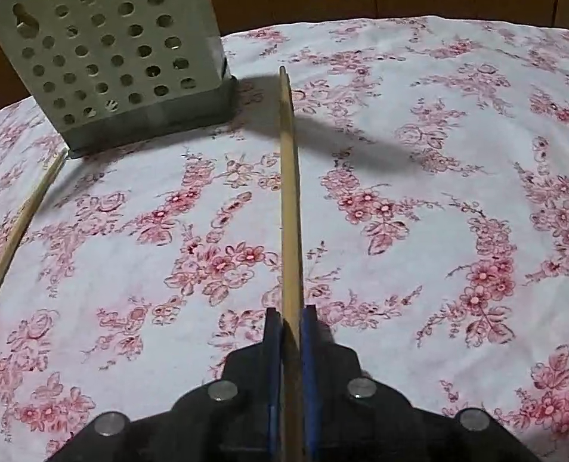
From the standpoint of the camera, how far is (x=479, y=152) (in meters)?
0.176

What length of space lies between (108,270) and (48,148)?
168mm

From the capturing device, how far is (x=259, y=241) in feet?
0.533

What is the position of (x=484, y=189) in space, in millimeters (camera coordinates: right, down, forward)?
(97, -20, 159)

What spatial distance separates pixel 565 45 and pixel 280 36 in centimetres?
28.8

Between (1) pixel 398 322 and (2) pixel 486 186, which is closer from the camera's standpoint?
(1) pixel 398 322

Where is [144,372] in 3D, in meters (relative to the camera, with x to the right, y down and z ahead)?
(-0.056, 0.057, 0.132)

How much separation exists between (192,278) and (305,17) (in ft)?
4.439

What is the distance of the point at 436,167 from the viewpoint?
174mm

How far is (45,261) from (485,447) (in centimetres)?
21.7

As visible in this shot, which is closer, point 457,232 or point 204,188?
point 457,232

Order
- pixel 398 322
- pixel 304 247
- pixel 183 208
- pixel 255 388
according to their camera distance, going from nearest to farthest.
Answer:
pixel 255 388
pixel 398 322
pixel 304 247
pixel 183 208

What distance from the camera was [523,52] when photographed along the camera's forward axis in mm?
243

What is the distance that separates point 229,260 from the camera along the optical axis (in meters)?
0.158

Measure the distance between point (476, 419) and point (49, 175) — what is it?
0.283 metres

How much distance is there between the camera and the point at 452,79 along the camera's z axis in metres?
0.223

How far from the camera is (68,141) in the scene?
0.751 feet

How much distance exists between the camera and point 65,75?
7.33 inches

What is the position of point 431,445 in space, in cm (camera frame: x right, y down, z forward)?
(3.0, 4.4, 6.1)

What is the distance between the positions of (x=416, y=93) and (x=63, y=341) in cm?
24.7

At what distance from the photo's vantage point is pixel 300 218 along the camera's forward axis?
16.6 cm

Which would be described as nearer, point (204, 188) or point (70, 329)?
point (70, 329)

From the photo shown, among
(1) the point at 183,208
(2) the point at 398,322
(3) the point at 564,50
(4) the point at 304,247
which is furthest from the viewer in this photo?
(3) the point at 564,50
